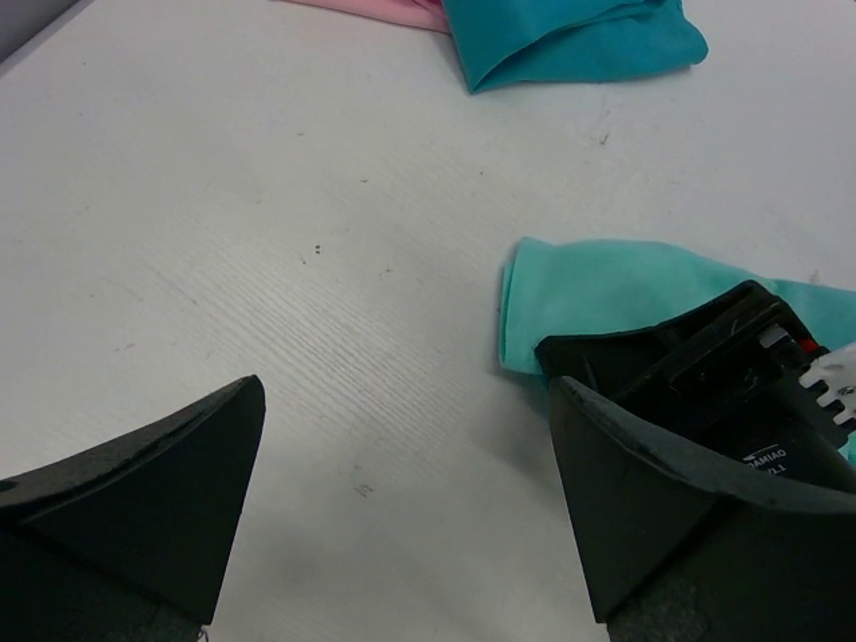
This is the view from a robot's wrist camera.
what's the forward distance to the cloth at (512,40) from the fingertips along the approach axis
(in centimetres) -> 24.0 cm
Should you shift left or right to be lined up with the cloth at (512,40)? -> right
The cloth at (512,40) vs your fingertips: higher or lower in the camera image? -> higher
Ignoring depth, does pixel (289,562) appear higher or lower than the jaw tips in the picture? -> lower
